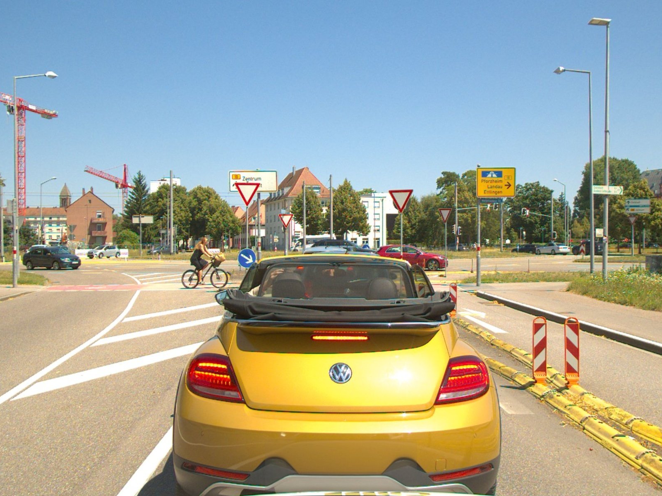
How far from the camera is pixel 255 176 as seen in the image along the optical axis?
2545cm

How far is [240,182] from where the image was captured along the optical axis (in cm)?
2534

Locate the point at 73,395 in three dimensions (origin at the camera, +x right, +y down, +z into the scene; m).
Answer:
(-2.68, 1.47, 7.00)

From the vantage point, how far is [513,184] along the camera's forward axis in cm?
2563

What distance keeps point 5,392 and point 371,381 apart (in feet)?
18.2

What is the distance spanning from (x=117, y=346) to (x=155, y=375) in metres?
2.72

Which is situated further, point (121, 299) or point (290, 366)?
point (121, 299)

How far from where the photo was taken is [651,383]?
759 centimetres

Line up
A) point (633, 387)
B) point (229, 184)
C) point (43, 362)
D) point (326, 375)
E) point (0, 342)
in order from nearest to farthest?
1. point (326, 375)
2. point (633, 387)
3. point (43, 362)
4. point (0, 342)
5. point (229, 184)

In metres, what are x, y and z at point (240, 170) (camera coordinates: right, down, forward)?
(-3.44, -2.79, 25.43)

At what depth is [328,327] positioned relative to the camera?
136 inches

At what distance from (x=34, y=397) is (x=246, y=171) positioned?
19.0m

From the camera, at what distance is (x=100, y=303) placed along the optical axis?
19.0m

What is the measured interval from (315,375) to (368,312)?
1.76 ft

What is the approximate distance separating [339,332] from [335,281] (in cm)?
123

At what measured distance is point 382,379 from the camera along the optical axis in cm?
329

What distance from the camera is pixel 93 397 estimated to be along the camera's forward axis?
6873mm

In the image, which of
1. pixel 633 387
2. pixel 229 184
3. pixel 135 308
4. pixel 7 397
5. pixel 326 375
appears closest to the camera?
pixel 326 375

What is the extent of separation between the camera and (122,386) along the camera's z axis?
7407 mm

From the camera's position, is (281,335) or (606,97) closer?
(281,335)

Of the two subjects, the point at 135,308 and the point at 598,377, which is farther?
the point at 135,308

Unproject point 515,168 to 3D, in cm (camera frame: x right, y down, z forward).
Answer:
(712, -292, 2565)

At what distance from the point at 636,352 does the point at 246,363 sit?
8294 mm
